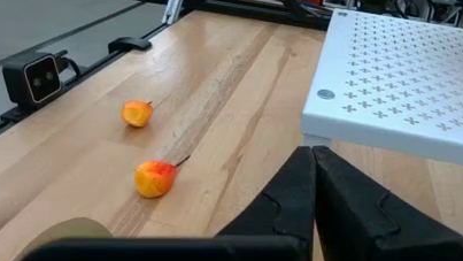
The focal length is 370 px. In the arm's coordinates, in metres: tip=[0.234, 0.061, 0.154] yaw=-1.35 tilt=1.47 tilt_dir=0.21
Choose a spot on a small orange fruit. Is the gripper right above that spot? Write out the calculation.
Small orange fruit: pixel (155, 171)
Spot straight below the gripper: below the picture
Gap right in the picture ≈ -0.095 m
Gap up in the picture ≈ 0.155 m
Picture right, in the arm's axes = (cos(yaw), sin(yaw)) = (cos(-1.35), sin(-1.35)) = (0.219, -0.976)
Picture up, in the arm's axes = (-sin(yaw), cos(yaw)) = (0.976, 0.219)
Move = gap right × picture right + gap up × picture up = -0.095 × (0.219, -0.976) + 0.155 × (0.976, 0.219) = (0.130, 0.127) m
New position = tip + move = (0.234, 0.061) + (0.130, 0.127) = (0.364, 0.188) m
Distance to move = √(0.130² + 0.127²) = 0.182 m
Lined up (within 0.02 m)? 0.182 ≥ 0.02, so no
